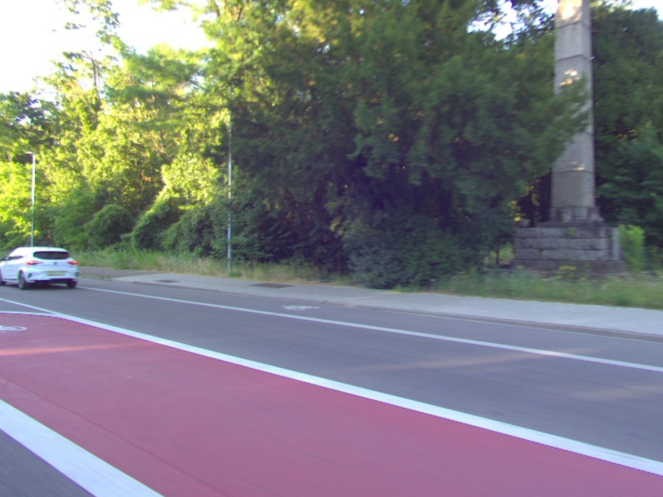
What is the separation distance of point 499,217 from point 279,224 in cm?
863

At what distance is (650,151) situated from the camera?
17.0m

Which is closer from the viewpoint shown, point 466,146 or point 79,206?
point 466,146

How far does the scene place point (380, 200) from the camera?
54.4ft

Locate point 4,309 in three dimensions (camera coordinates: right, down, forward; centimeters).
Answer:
(-753, 137, 1232)

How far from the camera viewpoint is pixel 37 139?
6564 cm

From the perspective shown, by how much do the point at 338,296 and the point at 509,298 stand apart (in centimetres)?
472

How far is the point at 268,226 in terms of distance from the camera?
72.5 ft

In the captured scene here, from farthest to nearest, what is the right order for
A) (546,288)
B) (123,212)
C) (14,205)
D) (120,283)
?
(14,205), (123,212), (120,283), (546,288)

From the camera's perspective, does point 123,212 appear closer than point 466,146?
No

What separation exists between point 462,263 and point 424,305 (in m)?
3.14

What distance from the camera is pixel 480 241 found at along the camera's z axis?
18352 mm

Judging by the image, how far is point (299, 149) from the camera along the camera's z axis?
1589 cm

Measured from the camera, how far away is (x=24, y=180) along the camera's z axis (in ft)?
146

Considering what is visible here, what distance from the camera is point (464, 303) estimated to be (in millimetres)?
12787

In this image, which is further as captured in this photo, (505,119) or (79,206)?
(79,206)

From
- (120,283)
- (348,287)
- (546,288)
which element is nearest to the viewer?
(546,288)

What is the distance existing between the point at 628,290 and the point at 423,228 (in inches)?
219

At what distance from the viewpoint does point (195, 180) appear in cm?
3064

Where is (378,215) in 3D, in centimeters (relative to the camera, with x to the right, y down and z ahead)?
(145, -98, 1579)

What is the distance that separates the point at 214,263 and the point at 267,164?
9270mm

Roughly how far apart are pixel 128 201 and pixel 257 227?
819 inches

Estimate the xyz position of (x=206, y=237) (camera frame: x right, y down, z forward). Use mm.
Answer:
(-6678, -573, 28114)
